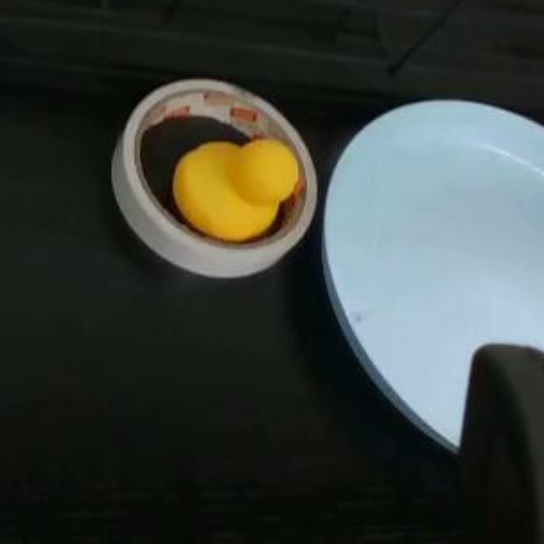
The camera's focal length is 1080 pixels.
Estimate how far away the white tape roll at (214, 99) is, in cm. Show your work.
Physical span ≈ 9.7 cm
Edge pixels: (122, 133), (308, 226)
Span in pixels = √((308 − 122)² + (226 − 133)²) = 208 px
Distance from the camera = focal length × physical span / span in pixels = 1080 × 9.7 / 208 = 50.4 cm
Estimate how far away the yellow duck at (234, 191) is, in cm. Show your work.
Physical span ≈ 5.5 cm
Edge pixels: (173, 191), (293, 191)
Span in pixels = 293 − 173 = 120 px
Distance from the camera = focal length × physical span / span in pixels = 1080 × 5.5 / 120 = 49.5 cm
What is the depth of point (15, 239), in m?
0.477
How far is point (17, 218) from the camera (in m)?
0.484
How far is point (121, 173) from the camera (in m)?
0.495
